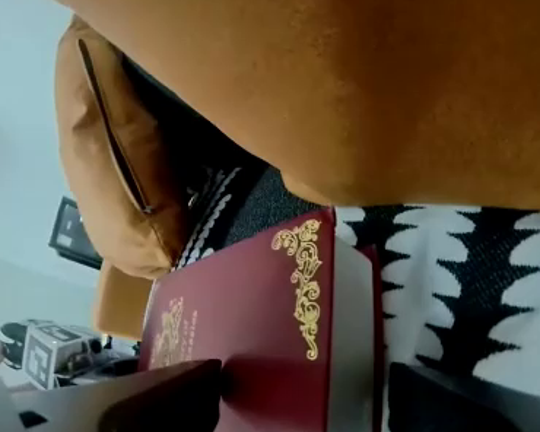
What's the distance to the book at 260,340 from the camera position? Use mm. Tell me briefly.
I'd say 80 millimetres.
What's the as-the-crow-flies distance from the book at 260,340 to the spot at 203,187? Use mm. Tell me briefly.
Just about 496 millimetres.
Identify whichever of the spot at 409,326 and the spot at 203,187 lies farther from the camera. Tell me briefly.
My answer is the spot at 203,187.
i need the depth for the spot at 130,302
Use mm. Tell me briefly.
Looks like 632 millimetres.
